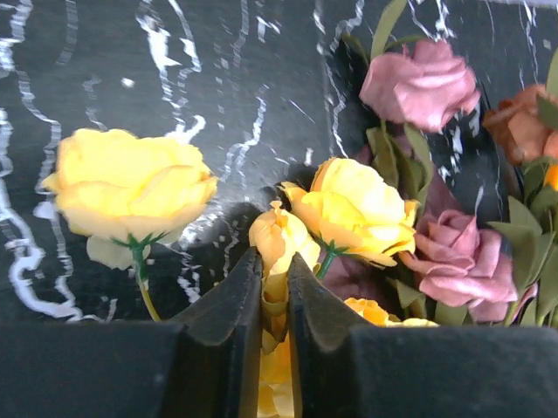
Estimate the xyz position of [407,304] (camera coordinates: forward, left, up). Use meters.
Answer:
(0.170, -0.058, -0.044)

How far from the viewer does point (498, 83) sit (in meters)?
0.232

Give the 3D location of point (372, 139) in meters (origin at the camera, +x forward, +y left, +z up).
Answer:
(0.189, -0.047, 0.035)

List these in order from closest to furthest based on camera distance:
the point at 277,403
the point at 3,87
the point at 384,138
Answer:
1. the point at 277,403
2. the point at 3,87
3. the point at 384,138

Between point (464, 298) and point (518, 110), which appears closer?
point (464, 298)

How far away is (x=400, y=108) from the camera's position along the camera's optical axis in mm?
171

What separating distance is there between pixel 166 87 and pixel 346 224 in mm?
93

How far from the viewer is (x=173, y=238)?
5.56 inches

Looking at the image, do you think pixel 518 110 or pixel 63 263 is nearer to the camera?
pixel 63 263

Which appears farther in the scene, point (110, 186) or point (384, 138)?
point (384, 138)

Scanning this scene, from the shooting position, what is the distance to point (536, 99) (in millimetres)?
180

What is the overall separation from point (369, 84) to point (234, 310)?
135 mm

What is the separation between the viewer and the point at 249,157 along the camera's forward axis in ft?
0.560

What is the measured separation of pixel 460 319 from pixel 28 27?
21.1 centimetres

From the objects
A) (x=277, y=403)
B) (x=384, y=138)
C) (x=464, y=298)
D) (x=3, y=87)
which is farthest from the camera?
(x=384, y=138)

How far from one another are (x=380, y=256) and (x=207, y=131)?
0.292 feet

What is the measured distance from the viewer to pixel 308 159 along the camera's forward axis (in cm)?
18.2

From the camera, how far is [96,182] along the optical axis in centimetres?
11.7

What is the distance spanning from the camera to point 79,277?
145 millimetres

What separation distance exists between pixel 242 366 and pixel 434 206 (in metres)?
0.164

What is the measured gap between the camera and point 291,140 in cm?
17.8

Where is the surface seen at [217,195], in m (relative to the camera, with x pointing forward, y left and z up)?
(0.165, 0.027, 0.006)

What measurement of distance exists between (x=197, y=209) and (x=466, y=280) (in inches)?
4.54
